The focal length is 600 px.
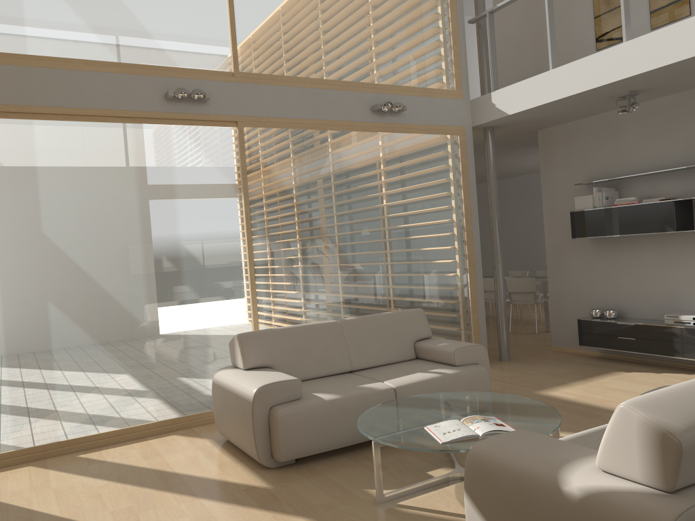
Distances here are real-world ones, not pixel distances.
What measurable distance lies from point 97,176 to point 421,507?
353 centimetres

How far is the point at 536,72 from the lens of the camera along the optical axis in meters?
7.34

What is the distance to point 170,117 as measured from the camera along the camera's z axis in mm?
5125

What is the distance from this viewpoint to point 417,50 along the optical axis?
6445 mm

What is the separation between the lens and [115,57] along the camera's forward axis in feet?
16.2

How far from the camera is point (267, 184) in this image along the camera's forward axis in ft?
18.2

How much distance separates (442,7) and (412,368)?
4.09m

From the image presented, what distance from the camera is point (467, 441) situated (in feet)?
10.4

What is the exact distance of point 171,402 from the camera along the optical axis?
5108mm

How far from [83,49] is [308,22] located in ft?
6.86

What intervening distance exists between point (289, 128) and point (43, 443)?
3368 millimetres

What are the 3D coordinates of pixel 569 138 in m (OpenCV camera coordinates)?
(2.58, -1.41, 6.99)

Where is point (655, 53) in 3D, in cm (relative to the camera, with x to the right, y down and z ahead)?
(250, -167, 488)

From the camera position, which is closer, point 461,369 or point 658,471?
point 658,471

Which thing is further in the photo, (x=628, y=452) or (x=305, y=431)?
(x=305, y=431)

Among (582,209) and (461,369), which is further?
(582,209)

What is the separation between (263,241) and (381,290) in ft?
4.51

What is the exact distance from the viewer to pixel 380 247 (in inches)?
242

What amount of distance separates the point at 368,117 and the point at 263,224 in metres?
1.61

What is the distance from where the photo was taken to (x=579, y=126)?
686 centimetres

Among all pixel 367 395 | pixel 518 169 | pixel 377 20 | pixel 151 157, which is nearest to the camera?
pixel 367 395

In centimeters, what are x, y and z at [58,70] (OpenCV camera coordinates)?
(-226, -148, 471)

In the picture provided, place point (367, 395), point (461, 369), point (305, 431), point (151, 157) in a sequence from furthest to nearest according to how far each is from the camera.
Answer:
point (151, 157), point (461, 369), point (367, 395), point (305, 431)
